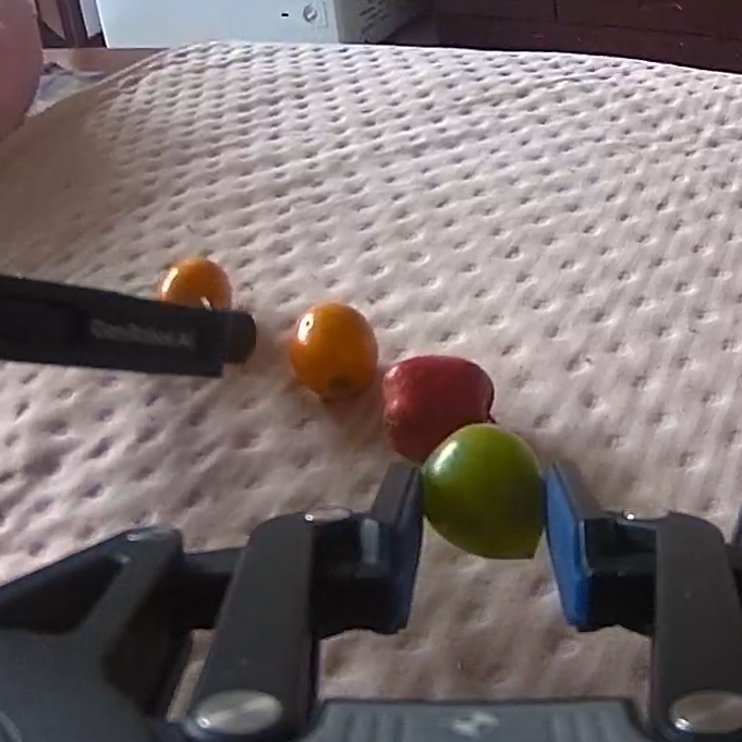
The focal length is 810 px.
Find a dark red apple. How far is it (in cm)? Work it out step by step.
Pixel: (432, 396)
Endpoints: (384, 428), (480, 368)
Size in pixels = sqrt((480 - 384)**2 + (428 - 368)**2) = 113 px
Actual size ~ 3.5 cm
Distance from the camera = focal length * actual size / size in pixels = 810 * 3.5 / 113 = 25.1 cm
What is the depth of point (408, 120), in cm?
48.6
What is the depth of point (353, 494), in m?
0.247
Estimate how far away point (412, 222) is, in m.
0.382
